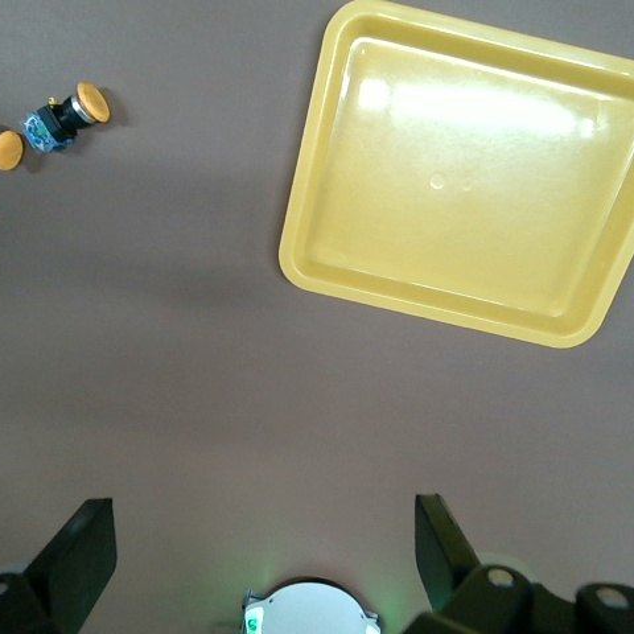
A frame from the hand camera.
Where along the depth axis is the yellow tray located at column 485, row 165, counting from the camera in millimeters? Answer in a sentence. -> That's 489 mm.
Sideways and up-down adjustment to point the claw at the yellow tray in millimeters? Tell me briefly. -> Approximately 193 mm right and 168 mm up.
